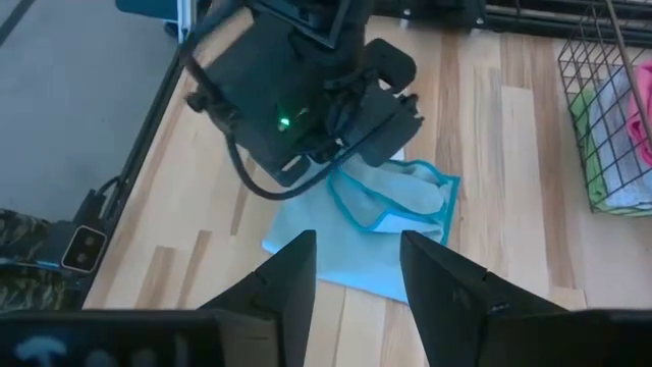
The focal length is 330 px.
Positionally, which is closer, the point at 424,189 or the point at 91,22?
the point at 424,189

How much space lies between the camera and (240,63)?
0.612 ft

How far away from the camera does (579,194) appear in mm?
402

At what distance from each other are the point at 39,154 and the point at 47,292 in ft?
4.355

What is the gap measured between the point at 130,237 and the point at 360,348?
28.4cm

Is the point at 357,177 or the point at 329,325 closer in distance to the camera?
the point at 329,325

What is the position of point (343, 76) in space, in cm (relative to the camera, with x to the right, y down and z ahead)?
(1.1, -7.6, 23.1)

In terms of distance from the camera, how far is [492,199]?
400 millimetres

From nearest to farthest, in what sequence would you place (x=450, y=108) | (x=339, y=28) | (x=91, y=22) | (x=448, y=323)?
1. (x=448, y=323)
2. (x=339, y=28)
3. (x=450, y=108)
4. (x=91, y=22)

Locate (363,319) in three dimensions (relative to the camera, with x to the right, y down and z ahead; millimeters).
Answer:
(38, 140, 347)

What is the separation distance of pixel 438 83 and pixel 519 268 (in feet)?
0.865

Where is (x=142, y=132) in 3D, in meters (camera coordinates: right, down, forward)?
(-0.242, -0.070, 0.431)

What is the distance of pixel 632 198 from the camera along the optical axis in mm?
336

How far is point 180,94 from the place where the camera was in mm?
456

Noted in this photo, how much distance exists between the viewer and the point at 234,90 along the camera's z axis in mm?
190

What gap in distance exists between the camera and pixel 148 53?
4.957 feet

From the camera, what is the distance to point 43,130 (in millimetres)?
1355

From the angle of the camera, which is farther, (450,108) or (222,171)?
(450,108)

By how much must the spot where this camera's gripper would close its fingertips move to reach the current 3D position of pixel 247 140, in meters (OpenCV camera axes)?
(-0.066, -0.050, 0.118)

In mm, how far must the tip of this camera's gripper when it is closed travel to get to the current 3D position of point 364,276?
267

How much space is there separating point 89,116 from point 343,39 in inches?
61.89

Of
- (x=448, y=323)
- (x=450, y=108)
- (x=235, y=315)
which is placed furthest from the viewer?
(x=450, y=108)

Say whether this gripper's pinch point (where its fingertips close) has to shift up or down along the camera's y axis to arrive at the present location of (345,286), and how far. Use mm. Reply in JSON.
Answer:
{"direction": "down", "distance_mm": 91}

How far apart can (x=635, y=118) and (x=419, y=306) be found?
37.5cm

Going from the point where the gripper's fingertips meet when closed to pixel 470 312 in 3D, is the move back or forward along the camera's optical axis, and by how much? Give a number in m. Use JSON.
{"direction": "back", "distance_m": 0.046}

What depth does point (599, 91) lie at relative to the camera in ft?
1.232

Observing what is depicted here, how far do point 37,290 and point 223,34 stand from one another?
0.400 metres
